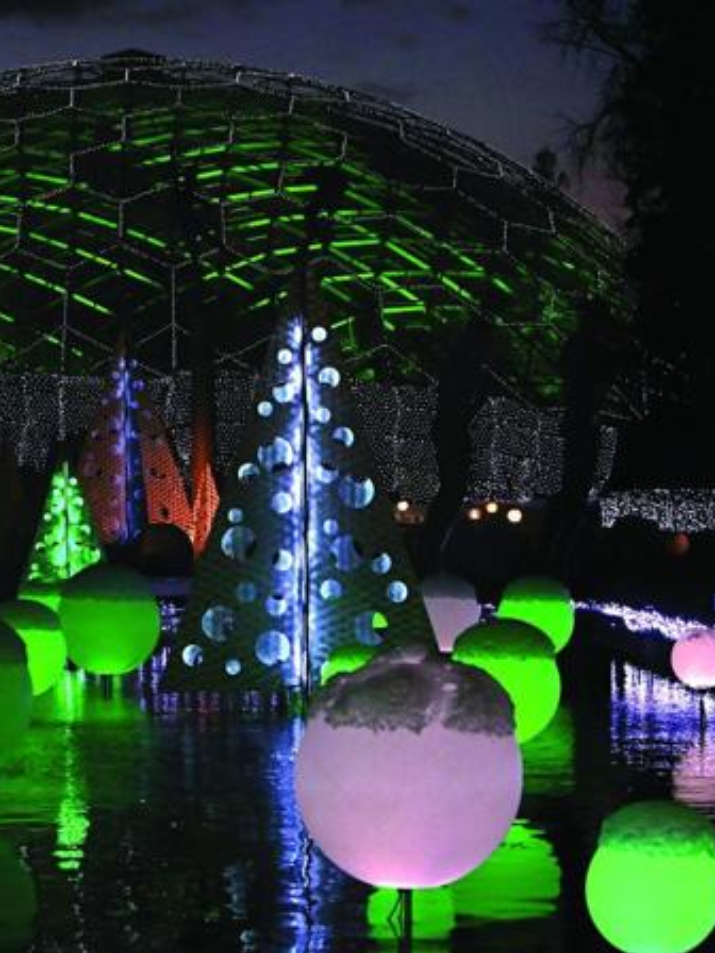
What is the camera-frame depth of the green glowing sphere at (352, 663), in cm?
1339.1
